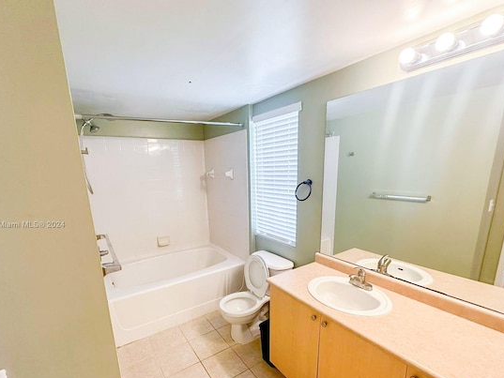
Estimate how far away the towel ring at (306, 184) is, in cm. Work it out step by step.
Edges: (303, 180), (303, 201)
True size: about 18.1 cm
Apparent size = 201 - 180 = 21 px
Focal length: about 240 px
Depth = focal length * true size / apparent size = 240 * 18.1 / 21 = 206.9 cm
